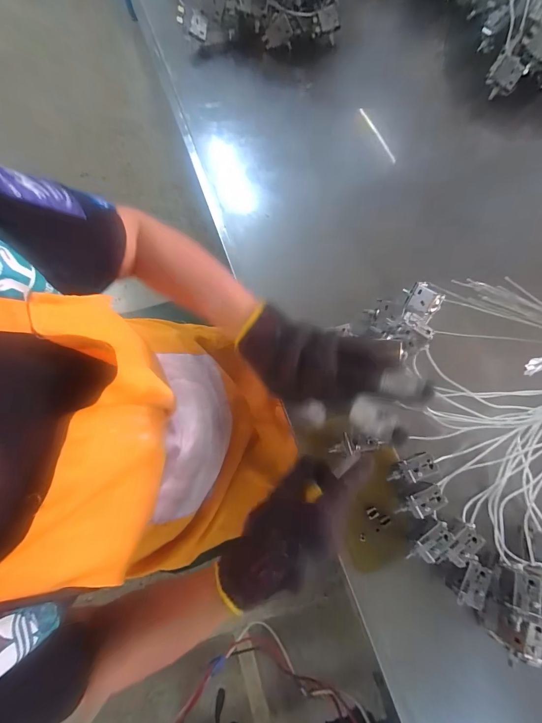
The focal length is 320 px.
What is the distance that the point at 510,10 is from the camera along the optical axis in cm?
51.8

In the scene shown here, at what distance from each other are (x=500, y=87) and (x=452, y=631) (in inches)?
35.97

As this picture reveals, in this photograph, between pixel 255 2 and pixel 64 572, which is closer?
pixel 64 572

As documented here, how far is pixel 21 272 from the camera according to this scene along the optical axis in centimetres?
20.4

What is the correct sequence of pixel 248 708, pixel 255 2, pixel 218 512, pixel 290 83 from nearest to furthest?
pixel 218 512 → pixel 255 2 → pixel 290 83 → pixel 248 708

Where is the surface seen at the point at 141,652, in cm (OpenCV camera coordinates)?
(-11.2, 25.1, 27.7)

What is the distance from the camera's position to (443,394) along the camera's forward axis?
0.413m

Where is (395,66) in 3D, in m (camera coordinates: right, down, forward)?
(0.257, -0.607, 0.661)

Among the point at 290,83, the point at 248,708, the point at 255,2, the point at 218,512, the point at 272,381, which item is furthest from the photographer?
the point at 248,708

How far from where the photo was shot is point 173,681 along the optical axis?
41.17 inches

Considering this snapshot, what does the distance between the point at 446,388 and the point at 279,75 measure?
0.683 metres

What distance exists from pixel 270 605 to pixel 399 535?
823 mm

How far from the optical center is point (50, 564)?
208mm

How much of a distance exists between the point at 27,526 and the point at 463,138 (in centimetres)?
83.7

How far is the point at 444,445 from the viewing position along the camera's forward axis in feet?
1.340

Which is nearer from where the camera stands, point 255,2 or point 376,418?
point 376,418

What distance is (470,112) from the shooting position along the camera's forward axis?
0.595 metres

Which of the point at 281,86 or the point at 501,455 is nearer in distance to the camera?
the point at 501,455

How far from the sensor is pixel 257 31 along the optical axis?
60.5cm

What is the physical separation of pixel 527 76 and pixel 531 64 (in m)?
0.027

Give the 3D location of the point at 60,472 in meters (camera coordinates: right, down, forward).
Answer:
(-0.125, 0.066, 0.191)

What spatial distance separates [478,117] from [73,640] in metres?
0.943

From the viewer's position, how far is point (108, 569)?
10.08 inches
